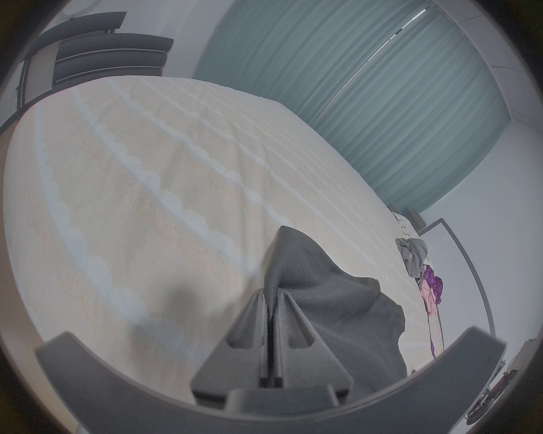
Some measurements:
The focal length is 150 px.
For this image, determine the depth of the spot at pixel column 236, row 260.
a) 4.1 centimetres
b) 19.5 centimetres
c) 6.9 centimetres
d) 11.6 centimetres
d
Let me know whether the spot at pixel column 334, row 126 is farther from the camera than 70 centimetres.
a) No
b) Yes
b
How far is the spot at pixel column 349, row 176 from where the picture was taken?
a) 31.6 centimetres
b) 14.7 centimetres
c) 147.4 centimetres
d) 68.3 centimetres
d
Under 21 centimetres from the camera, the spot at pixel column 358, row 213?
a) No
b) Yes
a
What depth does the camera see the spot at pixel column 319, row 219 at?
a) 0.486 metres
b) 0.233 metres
b
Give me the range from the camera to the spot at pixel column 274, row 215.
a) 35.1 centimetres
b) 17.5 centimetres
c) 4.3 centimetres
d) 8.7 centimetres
b
